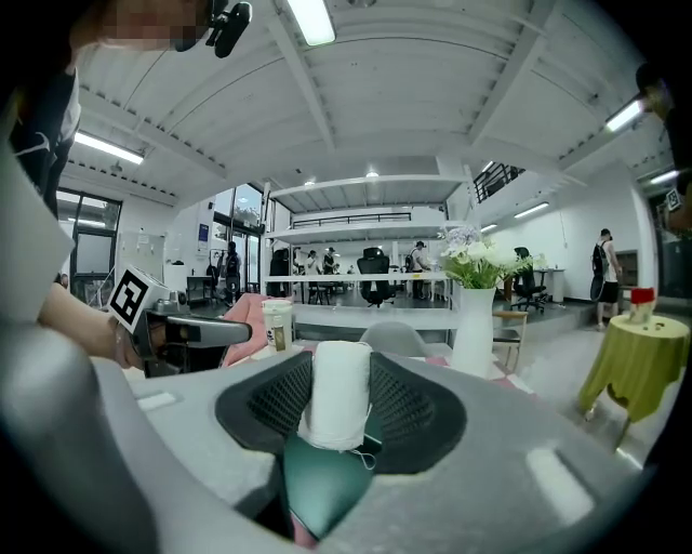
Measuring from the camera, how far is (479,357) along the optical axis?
0.885ft

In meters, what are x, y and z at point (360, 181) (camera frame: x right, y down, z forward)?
(0.158, -0.797, 1.305)

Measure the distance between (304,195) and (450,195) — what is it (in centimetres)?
154.9

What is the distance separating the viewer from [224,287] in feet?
13.474

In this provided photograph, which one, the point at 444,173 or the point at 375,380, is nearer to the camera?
the point at 375,380

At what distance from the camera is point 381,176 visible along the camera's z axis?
1.266 metres

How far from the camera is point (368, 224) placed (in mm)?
1307

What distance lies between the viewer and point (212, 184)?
7.472 feet

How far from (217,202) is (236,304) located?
4530 mm

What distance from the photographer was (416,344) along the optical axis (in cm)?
66.7

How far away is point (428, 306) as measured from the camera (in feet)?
10.174

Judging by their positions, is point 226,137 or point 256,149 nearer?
point 226,137

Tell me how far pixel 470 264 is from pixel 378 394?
311mm

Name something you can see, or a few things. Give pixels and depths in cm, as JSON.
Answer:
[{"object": "white roll", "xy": [338, 396], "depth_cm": 9.3}]

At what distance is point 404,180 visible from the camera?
4.098ft

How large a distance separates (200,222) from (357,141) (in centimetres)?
425.0

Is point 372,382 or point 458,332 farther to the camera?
point 458,332

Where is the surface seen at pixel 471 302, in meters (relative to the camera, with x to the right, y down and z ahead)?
(0.279, 0.063, 0.296)
